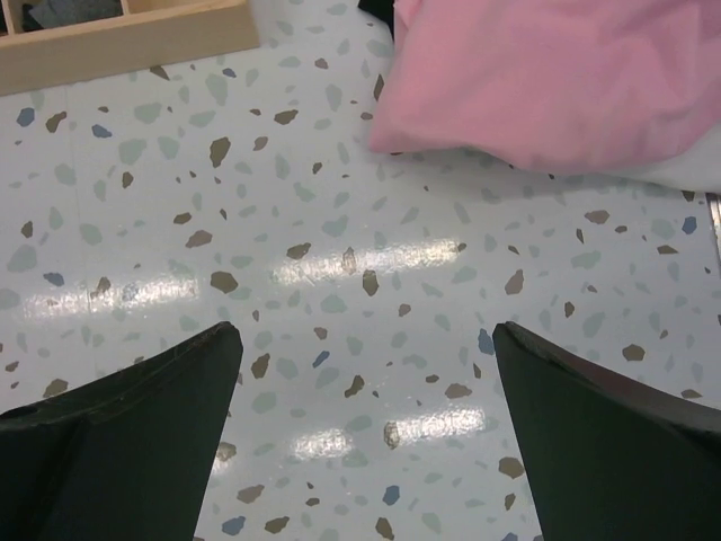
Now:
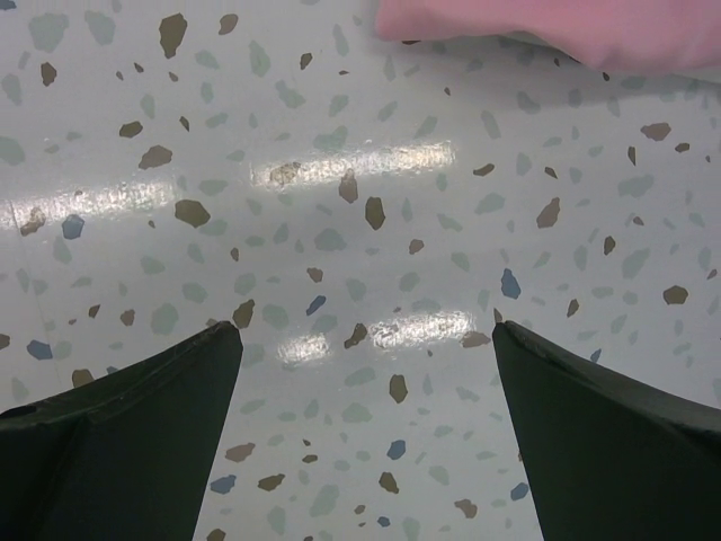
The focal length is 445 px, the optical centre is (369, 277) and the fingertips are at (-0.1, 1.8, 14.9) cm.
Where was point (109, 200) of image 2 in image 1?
[160, 271]
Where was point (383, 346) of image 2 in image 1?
[378, 396]
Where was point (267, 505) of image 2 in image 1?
out of view
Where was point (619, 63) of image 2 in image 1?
[543, 166]
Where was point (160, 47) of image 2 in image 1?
[209, 160]
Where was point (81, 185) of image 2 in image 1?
[140, 259]
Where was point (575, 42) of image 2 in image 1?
[506, 152]
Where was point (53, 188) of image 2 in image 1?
[119, 262]
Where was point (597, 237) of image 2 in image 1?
[558, 302]
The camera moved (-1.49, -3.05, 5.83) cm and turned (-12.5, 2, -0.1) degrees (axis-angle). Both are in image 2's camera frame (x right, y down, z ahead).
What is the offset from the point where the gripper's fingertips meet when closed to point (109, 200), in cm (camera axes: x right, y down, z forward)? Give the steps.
In image 1: (160, 271)
Lens distortion: small
Corrected for the turn = (160, 271) rotated by (12.5, -2, 0.1) degrees = (135, 171)
Parallax in y = 171 − 200 = -29 px
Pixels from centre = 171 − 277 = -106 px
Depth = (focal length × move down − pixels from centre × move ahead) / parallax = (445 × (-3.05) − (-106) × 5.83) / (-29) = (-1357.25 − (-617.98)) / (-29) = -739.27 / (-29) = 25.5 cm
Right of the camera ≈ -15.0 cm
Down from the camera ≈ -4.5 cm
Offset = (right, down, depth) − fingertips = (-15.0, -4.5, 25.5) − (-0.1, 1.8, 14.9) = (-14.9, -6.3, 10.6) cm
If I closed now, would that point be between the fingertips? no
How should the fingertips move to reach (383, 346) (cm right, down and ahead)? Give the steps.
In image 1: (378, 396)
Lens distortion: small
Corrected for the turn = (378, 396) rotated by (12.5, -2, 0.1) degrees = (362, 296)
Parallax in y = 296 − 346 = -50 px
Pixels from centre = 296 − 277 = 19 px
Depth = (focal length × move down − pixels from centre × move ahead) / parallax = (445 × (-3.05) − 19 × 5.83) / (-50) = (-1357.25 − 110.77) / (-50) = -1468.02 / (-50) = 29.4 cm
Right of the camera = (x − centre x) × depth / focal length = (383 − 369) × 29.4 / 445 = 0.9 cm
Down from the camera = (y − centre y) × depth / focal length = (346 − 277) × 29.4 / 445 = 4.6 cm
Offset = (right, down, depth) − fingertips = (0.9, 4.6, 29.4) − (-0.1, 1.8, 14.9) = (1.0, 2.8, 14.5) cm
If I closed now, would that point be between the fingertips? no
